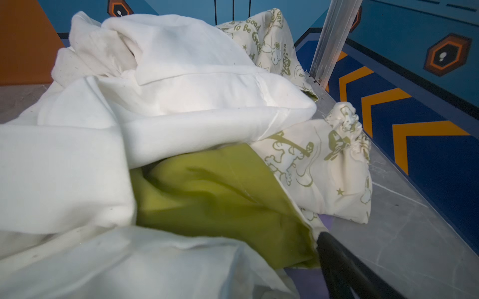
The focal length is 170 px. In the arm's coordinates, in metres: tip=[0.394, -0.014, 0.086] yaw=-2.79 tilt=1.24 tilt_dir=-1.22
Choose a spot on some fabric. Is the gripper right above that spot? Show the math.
Fabric: pixel (202, 191)
Spot straight below the gripper: (231, 270)
Gap right in the image ≈ -0.018 m
Gap up in the image ≈ 0.021 m
Image right, in the arm's axes = (cos(yaw), sin(yaw)) = (cos(-2.79), sin(-2.79)) = (-0.939, -0.344)
Image up, in the arm's axes = (-sin(yaw), cos(yaw)) = (0.344, -0.939)
Move = gap right * image right + gap up * image up = -0.018 * (-0.939, -0.344) + 0.021 * (0.344, -0.939) = (0.024, -0.014) m
Goal = tip + move = (0.394, -0.014) + (0.024, -0.014) = (0.418, -0.028) m
Distance to move = sqrt(0.024^2 + (-0.014)^2) = 0.028 m
Lined up (within 0.02 m)? 0.028 >= 0.02, so no
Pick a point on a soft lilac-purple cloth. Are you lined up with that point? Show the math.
Soft lilac-purple cloth: pixel (308, 279)
Spot straight below the gripper: (231, 270)
Gap right in the image ≈ 0.064 m
Gap up in the image ≈ -0.008 m
Image right, in the arm's axes = (cos(yaw), sin(yaw)) = (cos(-2.79), sin(-2.79)) = (-0.939, -0.344)
Image up, in the arm's axes = (-sin(yaw), cos(yaw)) = (0.344, -0.939)
Move = gap right * image right + gap up * image up = 0.064 * (-0.939, -0.344) + (-0.008) * (0.344, -0.939) = (-0.063, -0.015) m
Goal = tip + move = (0.394, -0.014) + (-0.063, -0.015) = (0.331, -0.029) m
Distance to move = sqrt((-0.063)^2 + (-0.015)^2) = 0.065 m
Lined up (within 0.02 m)? 0.065 >= 0.02, so no
